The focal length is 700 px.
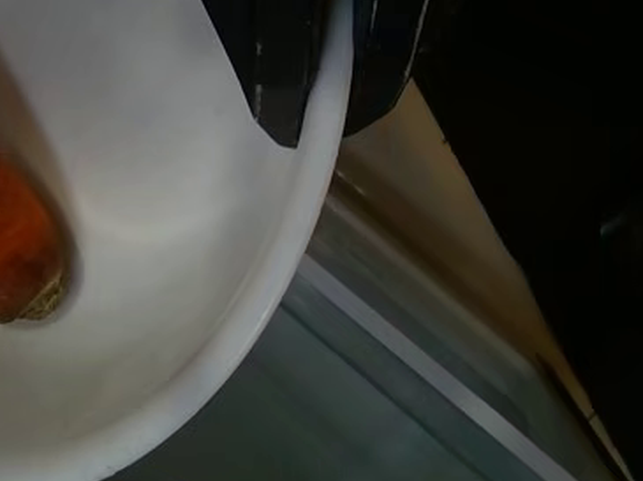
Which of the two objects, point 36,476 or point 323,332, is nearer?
point 36,476

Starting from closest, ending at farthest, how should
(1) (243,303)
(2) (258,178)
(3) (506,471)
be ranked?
(1) (243,303), (2) (258,178), (3) (506,471)

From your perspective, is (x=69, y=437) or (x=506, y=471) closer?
(x=69, y=437)

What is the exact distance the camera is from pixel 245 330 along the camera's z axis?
0.277 feet

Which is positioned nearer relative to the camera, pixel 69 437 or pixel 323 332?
pixel 69 437

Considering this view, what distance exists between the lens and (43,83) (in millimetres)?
143

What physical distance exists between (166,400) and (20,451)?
3.3 cm

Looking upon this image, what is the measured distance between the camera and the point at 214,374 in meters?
0.085

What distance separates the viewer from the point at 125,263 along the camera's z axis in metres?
0.134

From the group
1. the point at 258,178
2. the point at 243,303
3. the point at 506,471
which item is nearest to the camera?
the point at 243,303

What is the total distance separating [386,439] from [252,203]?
33.8 cm

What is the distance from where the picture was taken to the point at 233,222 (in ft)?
0.396

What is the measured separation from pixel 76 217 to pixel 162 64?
0.120 ft

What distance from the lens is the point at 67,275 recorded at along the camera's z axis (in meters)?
0.137

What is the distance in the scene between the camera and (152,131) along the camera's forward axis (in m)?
0.133

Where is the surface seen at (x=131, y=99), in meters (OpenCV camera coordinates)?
(-0.038, -0.028, 0.135)

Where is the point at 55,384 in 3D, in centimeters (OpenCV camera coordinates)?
(-4.8, 2.6, 12.1)

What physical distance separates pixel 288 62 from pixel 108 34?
0.241ft

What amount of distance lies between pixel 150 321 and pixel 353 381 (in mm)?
303

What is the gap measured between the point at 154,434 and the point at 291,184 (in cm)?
3.7

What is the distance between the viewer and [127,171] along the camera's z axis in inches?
5.35

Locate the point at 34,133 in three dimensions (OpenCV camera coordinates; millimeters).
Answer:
(-61, -23, 144)

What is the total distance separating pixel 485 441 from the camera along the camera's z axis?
403 mm
